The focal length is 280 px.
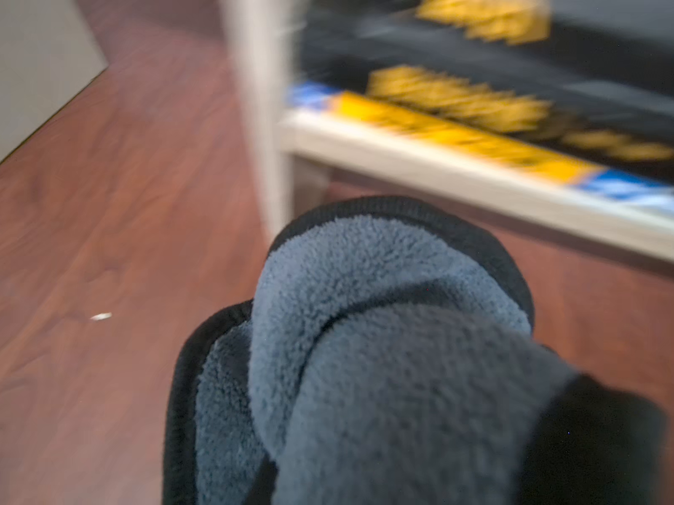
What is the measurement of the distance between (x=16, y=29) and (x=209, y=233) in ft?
0.66

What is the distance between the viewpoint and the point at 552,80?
76 millimetres

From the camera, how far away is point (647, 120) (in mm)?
77

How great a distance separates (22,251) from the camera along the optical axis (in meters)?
0.18

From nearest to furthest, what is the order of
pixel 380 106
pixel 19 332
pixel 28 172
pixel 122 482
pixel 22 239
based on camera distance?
1. pixel 380 106
2. pixel 122 482
3. pixel 19 332
4. pixel 22 239
5. pixel 28 172

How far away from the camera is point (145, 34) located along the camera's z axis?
0.30 metres

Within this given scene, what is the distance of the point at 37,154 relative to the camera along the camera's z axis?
219 mm

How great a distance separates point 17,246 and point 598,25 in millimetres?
310

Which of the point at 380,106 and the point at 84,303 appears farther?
the point at 84,303

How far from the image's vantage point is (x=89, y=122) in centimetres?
23.9

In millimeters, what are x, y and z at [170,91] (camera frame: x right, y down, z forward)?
(-162, -146, 267)

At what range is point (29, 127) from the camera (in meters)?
0.22

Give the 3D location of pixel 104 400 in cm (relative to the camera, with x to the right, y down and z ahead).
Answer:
(-13.0, 7.7, 15.2)

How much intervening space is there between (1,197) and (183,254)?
0.15 meters

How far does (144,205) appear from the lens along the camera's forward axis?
0.21m

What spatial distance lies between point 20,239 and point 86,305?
0.07 metres

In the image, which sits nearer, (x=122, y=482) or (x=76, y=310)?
(x=122, y=482)

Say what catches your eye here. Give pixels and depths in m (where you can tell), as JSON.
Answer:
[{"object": "cloth", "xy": [371, 349]}, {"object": "book", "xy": [498, 109], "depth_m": 0.082}]
